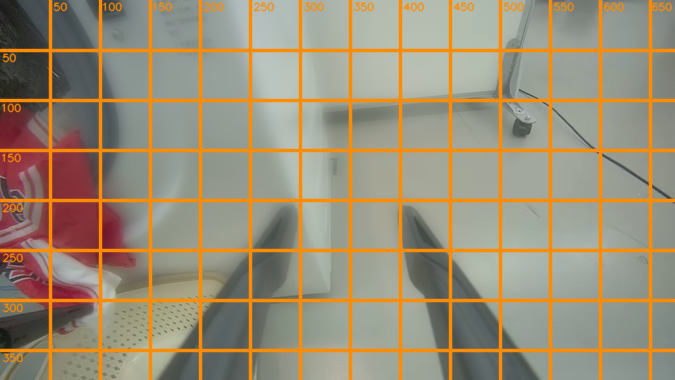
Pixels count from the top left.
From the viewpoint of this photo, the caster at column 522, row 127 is 27.6 in away.
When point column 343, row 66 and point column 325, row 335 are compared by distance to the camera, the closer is point column 325, row 335.
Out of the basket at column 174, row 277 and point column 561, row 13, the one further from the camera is point column 561, row 13.
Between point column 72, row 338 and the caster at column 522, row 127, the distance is 39.9 in.
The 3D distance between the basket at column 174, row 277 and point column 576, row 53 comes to 64.8 in.
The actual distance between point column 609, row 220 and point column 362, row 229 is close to 19.5 in.
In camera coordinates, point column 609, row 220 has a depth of 19.4 in.
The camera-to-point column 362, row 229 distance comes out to 21.5 in.
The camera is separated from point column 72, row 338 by 13.0 in.
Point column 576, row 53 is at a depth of 43.0 in.
